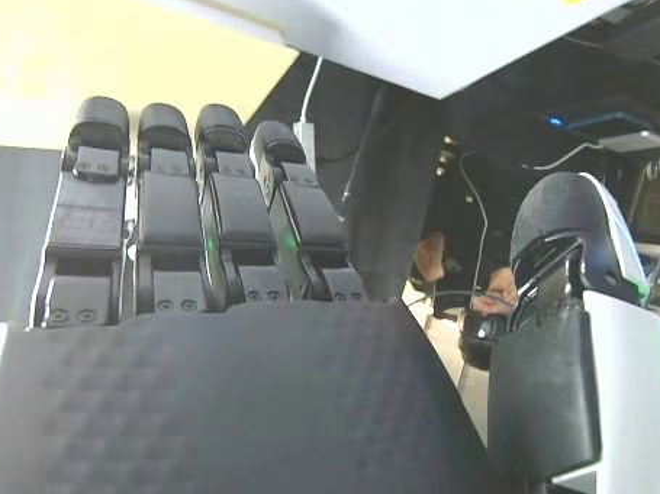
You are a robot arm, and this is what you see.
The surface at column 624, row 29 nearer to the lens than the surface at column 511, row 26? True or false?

false

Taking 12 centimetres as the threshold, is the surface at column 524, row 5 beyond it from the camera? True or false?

true

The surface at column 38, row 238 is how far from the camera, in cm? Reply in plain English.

The distance between the lens and the surface at column 38, row 238 is 61.8 centimetres.

